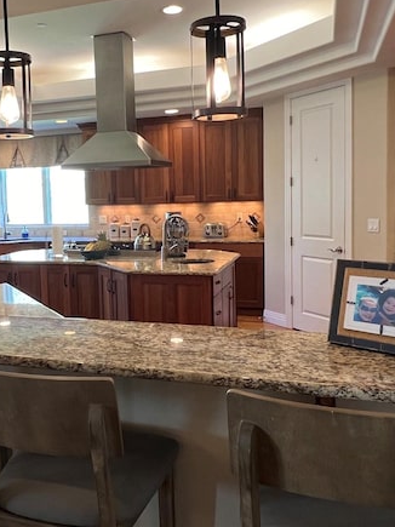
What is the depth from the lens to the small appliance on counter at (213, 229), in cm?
689.1
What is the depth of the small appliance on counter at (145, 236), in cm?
566.4
